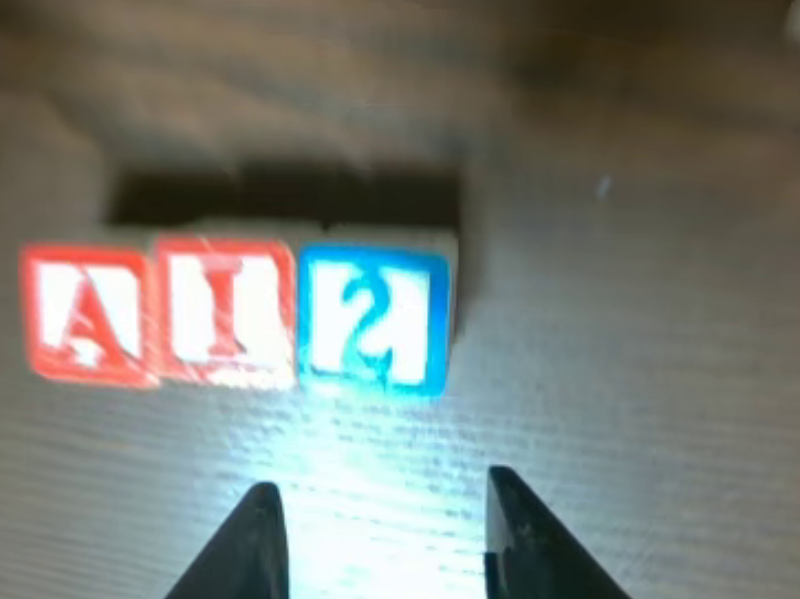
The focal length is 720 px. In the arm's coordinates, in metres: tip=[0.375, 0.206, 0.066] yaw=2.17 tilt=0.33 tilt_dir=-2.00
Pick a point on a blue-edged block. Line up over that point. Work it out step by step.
Blue-edged block: pixel (373, 289)
Where the gripper would land: (406, 420)
Offset right in the picture ≈ -0.006 m
Offset up in the picture ≈ 0.026 m
Picture right, in the arm's axes = (cos(yaw), sin(yaw)) = (cos(2.17), sin(2.17)) = (-0.564, 0.826)
Picture up, in the arm's axes = (-sin(yaw), cos(yaw)) = (-0.826, -0.564)
Move = offset right × picture right + offset up × picture up = -0.006 × (-0.564, 0.826) + 0.026 × (-0.826, -0.564) = (-0.018, -0.020) m
Target = tip + move = (0.375, 0.206) + (-0.018, -0.020) = (0.357, 0.186) m
Length of the move = √((-0.018)² + (-0.020)²) = 0.027 m
Lined up already (within 0.02 m)? 0.027 ≥ 0.02, so no
